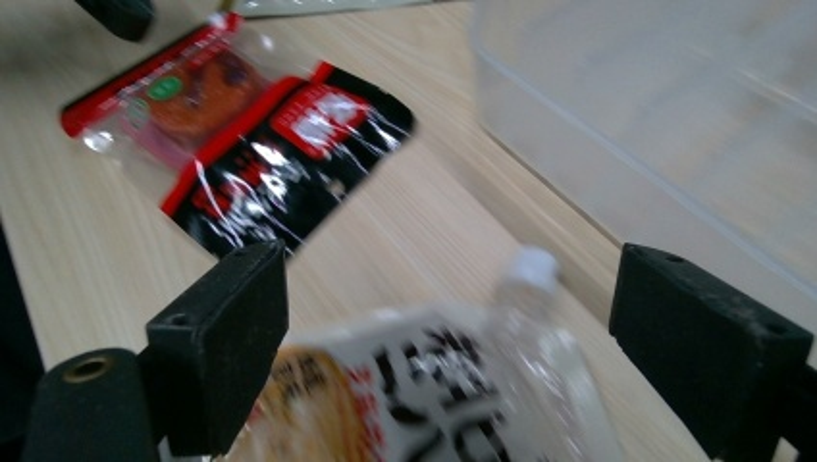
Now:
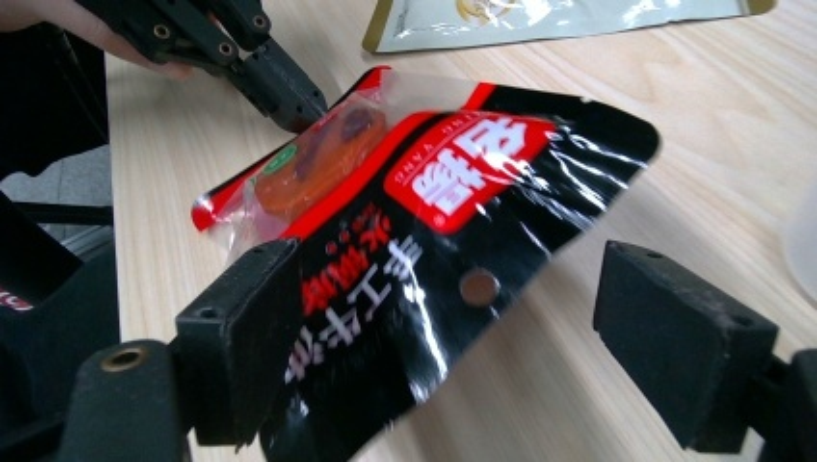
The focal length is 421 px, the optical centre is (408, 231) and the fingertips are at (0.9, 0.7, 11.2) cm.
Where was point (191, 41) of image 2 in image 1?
out of view
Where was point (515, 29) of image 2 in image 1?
[335, 4]
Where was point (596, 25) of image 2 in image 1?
[386, 2]
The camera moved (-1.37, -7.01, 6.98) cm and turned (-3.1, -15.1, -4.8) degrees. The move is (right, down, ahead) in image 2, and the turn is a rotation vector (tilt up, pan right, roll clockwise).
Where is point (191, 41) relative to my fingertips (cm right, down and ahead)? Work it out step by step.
Match in image 1: out of view, so can't triangulate
Depth ≈ 16.3 cm
Right of the camera = (x - centre x) * depth / focal length = (191 - 408) * 16.3 / 421 = -8.4 cm
Down from the camera = (y - centre y) * depth / focal length = (41 - 231) * 16.3 / 421 = -7.4 cm
Offset = (right, down, depth) - fingertips = (-8.4, -7.4, 16.3) - (0.9, 0.7, 11.2) = (-9.3, -8.1, 5.1) cm
Would the fingertips close on that exact spot? no
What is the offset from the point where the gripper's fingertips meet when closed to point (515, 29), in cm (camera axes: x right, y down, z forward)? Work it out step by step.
Match in image 1: (335, 4)
Lens distortion: small
Without the rotation = (335, 4) rotated by (3.1, 15.1, 4.8) degrees = (467, -26)
Parallax in y = -26 - 29 = -55 px
Pixels from centre = -26 - 231 = -257 px
Depth = (focal length * move down - pixels from centre * move ahead) / parallax = (421 * (-7.01) - (-257) * 6.98) / (-55) = (-2951.21 - (-1793.86)) / (-55) = -1157.35 / (-55) = 21.0 cm
Right of the camera = (x - centre x) * depth / focal length = (515 - 408) * 21.0 / 421 = 5.3 cm
Down from the camera = (y - centre y) * depth / focal length = (29 - 231) * 21.0 / 421 = -10.1 cm
Offset = (right, down, depth) - fingertips = (5.3, -10.1, 21.0) - (0.9, 0.7, 11.2) = (4.4, -10.8, 9.8) cm
Would the fingertips close on that exact spot? no
